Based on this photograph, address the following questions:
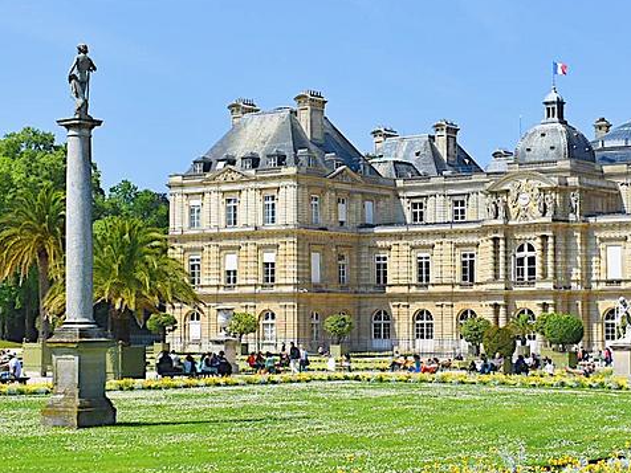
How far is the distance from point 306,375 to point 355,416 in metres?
18.1

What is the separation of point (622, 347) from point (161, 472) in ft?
93.6

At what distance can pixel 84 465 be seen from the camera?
21944mm

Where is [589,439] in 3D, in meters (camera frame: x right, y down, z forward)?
(4.84, 3.60, 25.40)

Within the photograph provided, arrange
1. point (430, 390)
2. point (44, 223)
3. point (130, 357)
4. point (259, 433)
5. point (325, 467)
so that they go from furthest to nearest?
point (44, 223) → point (130, 357) → point (430, 390) → point (259, 433) → point (325, 467)

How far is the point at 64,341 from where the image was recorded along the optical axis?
28671 millimetres

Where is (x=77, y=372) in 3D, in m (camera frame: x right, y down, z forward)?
(-4.64, 2.66, 28.68)

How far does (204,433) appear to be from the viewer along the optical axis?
2716 centimetres

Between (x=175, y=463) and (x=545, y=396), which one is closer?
(x=175, y=463)

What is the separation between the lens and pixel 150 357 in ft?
259

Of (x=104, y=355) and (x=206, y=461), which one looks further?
(x=104, y=355)

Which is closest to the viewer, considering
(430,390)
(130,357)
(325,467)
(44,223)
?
(325,467)

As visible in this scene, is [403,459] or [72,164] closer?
[403,459]

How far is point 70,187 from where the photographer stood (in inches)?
1147

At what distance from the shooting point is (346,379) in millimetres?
49113

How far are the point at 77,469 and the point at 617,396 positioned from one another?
20.2m

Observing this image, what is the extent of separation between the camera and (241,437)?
26249mm

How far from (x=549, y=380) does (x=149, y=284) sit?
57.3ft

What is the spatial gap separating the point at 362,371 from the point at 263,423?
2651cm

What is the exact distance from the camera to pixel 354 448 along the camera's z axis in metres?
24.0

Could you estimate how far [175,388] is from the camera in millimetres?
43958

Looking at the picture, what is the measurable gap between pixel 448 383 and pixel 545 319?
20.5 m

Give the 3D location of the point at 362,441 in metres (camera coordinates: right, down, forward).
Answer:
(0.82, 3.58, 25.24)
